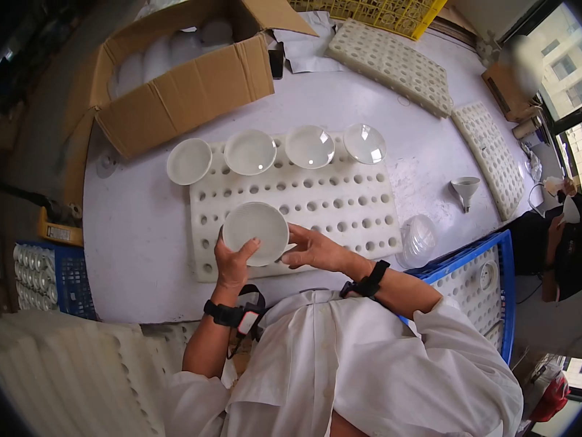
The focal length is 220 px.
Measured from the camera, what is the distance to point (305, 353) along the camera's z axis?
0.245 metres

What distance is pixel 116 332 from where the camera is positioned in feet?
1.091

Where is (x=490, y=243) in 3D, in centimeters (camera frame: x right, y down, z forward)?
(69.0, 8.9, 54.1)

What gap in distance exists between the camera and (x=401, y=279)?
1.136 ft

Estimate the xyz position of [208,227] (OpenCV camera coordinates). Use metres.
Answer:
(-0.207, 0.022, 0.536)

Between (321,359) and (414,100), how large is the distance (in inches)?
35.75

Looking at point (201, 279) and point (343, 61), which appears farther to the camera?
point (343, 61)

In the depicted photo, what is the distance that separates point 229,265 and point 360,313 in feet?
0.738

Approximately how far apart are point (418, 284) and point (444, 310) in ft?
0.254

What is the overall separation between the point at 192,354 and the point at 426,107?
1063mm

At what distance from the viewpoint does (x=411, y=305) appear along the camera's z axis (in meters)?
0.323

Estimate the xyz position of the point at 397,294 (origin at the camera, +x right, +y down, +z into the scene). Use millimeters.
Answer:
(184, 132, 342)

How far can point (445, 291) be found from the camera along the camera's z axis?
559 millimetres

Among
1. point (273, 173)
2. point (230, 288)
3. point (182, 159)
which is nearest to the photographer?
point (230, 288)

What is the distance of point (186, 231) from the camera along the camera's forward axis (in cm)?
56.3

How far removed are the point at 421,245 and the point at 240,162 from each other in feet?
1.883

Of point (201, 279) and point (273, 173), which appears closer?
point (201, 279)

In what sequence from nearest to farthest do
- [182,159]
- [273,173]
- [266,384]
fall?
[266,384] → [182,159] → [273,173]

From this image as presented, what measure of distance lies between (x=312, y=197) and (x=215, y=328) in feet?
1.260

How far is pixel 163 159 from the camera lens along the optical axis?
23.06 inches

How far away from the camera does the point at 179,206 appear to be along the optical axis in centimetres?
57.1

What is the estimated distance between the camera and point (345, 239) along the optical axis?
22.00 inches

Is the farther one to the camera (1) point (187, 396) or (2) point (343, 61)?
(2) point (343, 61)
